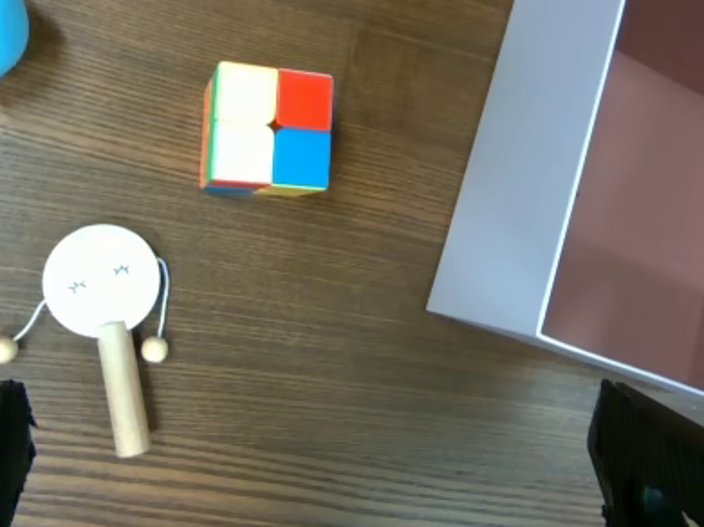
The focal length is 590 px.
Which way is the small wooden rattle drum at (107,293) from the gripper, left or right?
left
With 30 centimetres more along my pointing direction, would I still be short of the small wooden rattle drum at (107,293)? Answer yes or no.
no
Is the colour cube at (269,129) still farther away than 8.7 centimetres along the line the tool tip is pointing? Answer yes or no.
yes
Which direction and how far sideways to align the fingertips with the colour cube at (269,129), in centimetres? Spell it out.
left: two centimetres
